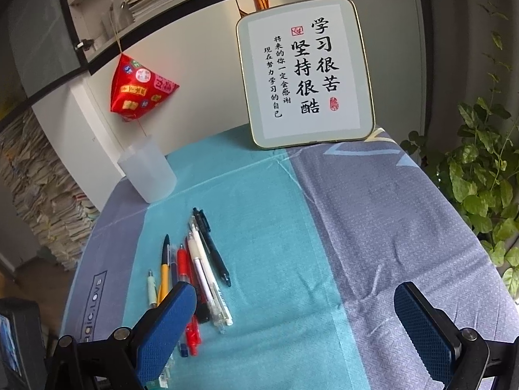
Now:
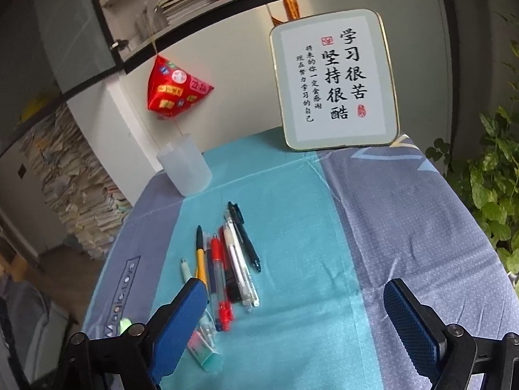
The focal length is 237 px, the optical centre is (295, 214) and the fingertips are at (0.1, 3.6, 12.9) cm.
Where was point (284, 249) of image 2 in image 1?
[255, 259]
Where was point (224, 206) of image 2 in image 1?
[189, 212]
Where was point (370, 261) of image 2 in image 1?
[351, 269]
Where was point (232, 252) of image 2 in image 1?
[198, 266]
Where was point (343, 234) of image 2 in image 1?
[319, 239]
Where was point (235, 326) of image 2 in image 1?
[204, 350]
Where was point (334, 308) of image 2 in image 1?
[315, 325]
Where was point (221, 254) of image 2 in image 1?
[187, 268]
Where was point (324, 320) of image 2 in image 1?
[305, 339]
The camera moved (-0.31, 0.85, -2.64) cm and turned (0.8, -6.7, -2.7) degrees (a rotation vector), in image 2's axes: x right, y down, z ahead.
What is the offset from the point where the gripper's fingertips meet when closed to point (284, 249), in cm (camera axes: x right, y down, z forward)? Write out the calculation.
Same point in image 1: (255, 259)
Lens distortion: small
Corrected for the turn = (255, 259) rotated by (-0.8, 6.7, 2.7) degrees = (281, 261)
Shift in y = 261 - 249 = 12 px
Pixels from centre = 261 - 214 = 47 px
Depth = (focal length * move down - pixels from centre * move ahead) / shift = (237 * 0.85 - 47 * (-2.64)) / 12 = (201.45 - (-124.08)) / 12 = 325.53 / 12 = 27.1 cm
Right of the camera = (x - centre x) * depth / focal length = (284 - 295) * 27.1 / 237 = -1.3 cm
Down from the camera = (y - centre y) * depth / focal length = (249 - 214) * 27.1 / 237 = 4.0 cm
From the fingertips = (right, down, depth) - fingertips = (-1.3, 4.0, 27.1) - (0.1, 3.6, 12.9) = (-1.4, 0.4, 14.2) cm
Between the fingers? no
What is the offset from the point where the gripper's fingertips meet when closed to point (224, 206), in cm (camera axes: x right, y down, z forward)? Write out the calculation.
Same point in image 1: (189, 212)
Lens distortion: small
Corrected for the turn = (189, 212) rotated by (-0.8, 6.7, 2.7) degrees = (221, 211)
Shift in y = 211 - 206 = 5 px, too small to triangulate
Depth by eye ~ 35.2 cm
Right of the camera ~ -10.8 cm
Down from the camera ~ -1.2 cm
From the fingertips = (right, down, depth) - fingertips = (-10.8, -1.2, 35.2) - (0.1, 3.6, 12.9) = (-10.9, -4.8, 22.3) cm
Between the fingers? no
